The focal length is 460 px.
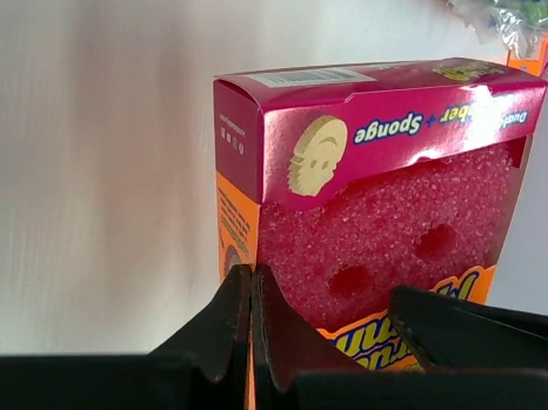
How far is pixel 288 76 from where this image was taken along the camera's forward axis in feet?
0.44

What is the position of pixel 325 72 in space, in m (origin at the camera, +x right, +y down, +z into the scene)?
(0.015, -0.040, 0.142)

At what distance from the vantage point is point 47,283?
0.637ft

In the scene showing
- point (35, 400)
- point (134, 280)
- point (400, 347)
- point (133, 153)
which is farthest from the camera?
point (134, 280)

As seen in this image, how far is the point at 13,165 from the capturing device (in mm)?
170

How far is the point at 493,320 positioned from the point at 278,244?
0.07 meters

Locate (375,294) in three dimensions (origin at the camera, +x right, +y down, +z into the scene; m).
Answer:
(0.034, 0.030, 0.158)

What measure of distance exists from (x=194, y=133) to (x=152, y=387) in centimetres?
21.5

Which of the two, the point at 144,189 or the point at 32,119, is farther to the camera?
the point at 144,189

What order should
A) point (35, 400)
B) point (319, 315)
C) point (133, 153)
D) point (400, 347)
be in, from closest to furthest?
point (35, 400) → point (319, 315) → point (400, 347) → point (133, 153)

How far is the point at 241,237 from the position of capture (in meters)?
0.14

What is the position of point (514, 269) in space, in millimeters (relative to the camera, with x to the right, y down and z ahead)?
(413, 112, 805)

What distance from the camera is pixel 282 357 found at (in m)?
0.07

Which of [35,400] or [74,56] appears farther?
[74,56]

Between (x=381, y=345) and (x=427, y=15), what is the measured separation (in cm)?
34.4

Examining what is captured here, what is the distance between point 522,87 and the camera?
14.6 cm

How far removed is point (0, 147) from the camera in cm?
16.5

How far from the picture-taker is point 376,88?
12.7 cm

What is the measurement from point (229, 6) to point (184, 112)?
59 millimetres

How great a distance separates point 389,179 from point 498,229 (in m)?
0.06

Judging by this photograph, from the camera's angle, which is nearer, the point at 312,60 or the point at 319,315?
the point at 319,315

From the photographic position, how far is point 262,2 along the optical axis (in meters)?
0.25
